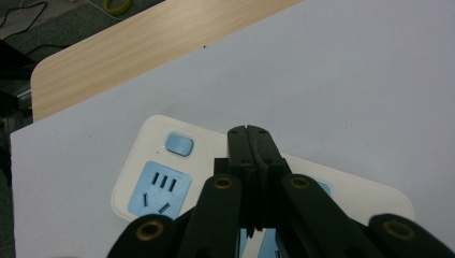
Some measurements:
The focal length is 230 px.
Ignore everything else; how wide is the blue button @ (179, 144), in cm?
1.2 cm
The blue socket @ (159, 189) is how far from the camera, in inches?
5.6 in
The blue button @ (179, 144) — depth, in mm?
148 mm
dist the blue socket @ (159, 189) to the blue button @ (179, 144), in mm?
30 mm
